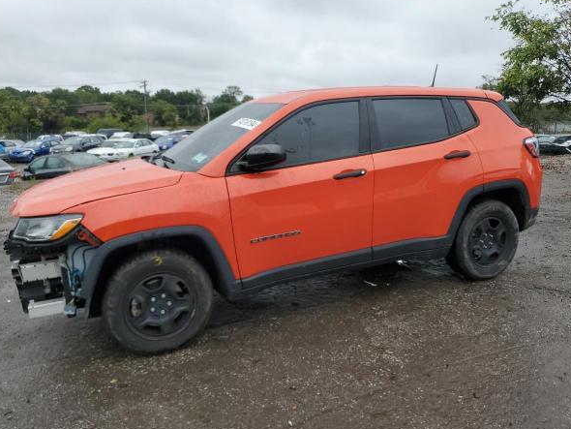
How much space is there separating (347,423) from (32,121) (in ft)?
281

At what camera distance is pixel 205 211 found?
3473 millimetres

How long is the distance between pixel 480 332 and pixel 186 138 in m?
2.94

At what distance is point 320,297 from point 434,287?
1.10 metres

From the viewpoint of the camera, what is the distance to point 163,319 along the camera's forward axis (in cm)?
350

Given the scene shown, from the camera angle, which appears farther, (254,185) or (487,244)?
(487,244)

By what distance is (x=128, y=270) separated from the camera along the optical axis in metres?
3.35

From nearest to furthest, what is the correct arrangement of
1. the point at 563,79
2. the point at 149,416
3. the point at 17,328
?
the point at 149,416 < the point at 17,328 < the point at 563,79

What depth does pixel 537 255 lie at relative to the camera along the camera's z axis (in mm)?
5742

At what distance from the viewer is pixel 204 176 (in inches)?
140

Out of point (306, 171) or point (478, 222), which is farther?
point (478, 222)

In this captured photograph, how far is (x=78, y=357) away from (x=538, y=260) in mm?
4710

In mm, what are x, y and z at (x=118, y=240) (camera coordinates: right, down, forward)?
(-1078, 169, 3266)

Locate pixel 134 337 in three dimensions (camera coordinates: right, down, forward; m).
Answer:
(-1.03, 0.84, 3.44)

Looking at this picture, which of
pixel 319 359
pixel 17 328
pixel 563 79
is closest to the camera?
pixel 319 359

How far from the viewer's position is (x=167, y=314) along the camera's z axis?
3517mm

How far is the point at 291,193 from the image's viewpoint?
3693 mm

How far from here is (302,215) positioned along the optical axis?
3755 mm

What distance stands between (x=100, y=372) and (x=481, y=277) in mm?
3418

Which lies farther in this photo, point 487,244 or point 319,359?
point 487,244

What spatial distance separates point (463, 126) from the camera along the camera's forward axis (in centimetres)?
457

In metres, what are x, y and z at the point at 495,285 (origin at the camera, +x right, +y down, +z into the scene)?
(1.97, 0.67, 4.79)

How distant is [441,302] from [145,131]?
7745cm
